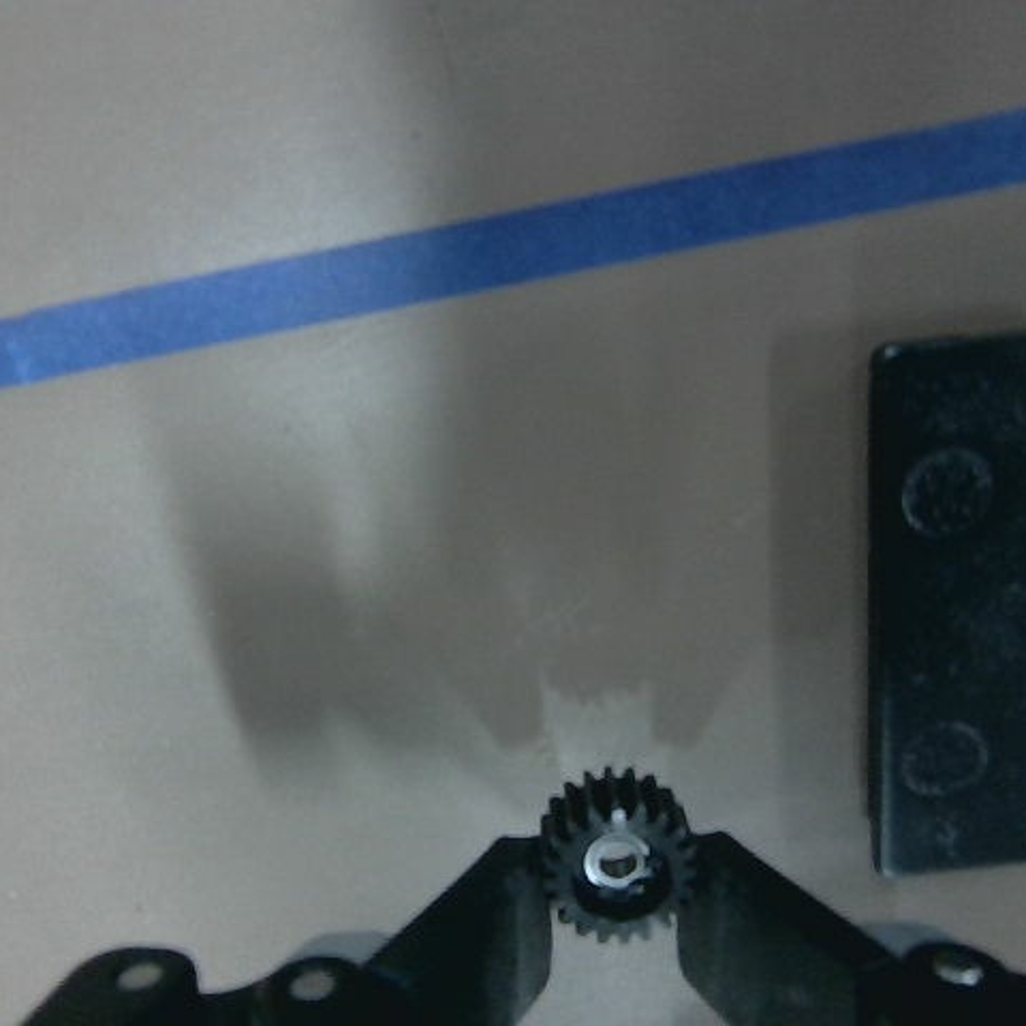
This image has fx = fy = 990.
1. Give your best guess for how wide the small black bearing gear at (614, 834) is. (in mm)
21
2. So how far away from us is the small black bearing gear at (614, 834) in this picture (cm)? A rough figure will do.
14
